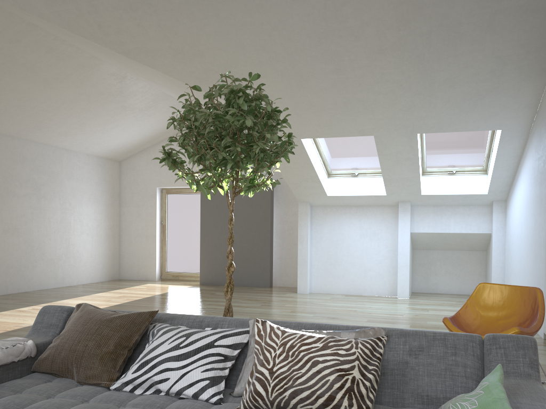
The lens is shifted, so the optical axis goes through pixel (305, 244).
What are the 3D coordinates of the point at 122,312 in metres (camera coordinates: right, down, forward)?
(-0.97, 0.36, 2.50)

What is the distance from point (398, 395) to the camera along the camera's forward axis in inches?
77.2

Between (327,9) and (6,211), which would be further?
(6,211)

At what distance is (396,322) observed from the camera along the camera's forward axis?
238 inches

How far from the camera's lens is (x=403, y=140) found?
6553 millimetres

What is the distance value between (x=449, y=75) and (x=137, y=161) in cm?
794

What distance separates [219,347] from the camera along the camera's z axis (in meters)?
2.09

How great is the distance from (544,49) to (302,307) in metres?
4.54

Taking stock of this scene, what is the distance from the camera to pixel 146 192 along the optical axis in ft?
35.8

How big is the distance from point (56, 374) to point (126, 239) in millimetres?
9353

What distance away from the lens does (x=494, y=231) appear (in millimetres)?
7947

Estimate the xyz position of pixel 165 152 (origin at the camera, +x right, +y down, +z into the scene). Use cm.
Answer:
(-76, -50, 258)

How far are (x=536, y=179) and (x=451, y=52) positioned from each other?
1.89m

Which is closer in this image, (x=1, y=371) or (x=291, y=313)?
(x=1, y=371)

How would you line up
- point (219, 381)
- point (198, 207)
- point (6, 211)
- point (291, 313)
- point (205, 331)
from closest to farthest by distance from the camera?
1. point (219, 381)
2. point (205, 331)
3. point (291, 313)
4. point (6, 211)
5. point (198, 207)

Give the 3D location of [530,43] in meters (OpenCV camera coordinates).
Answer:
(2.24, -1.99, 4.70)

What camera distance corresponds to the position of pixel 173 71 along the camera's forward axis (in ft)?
18.8

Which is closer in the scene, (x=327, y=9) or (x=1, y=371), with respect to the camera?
(x=1, y=371)

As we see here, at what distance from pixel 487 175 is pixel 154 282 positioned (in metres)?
7.21

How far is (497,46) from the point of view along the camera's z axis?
4.79m

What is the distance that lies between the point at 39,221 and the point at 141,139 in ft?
9.00

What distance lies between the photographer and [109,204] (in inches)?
423

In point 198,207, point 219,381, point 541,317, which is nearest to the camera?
point 219,381
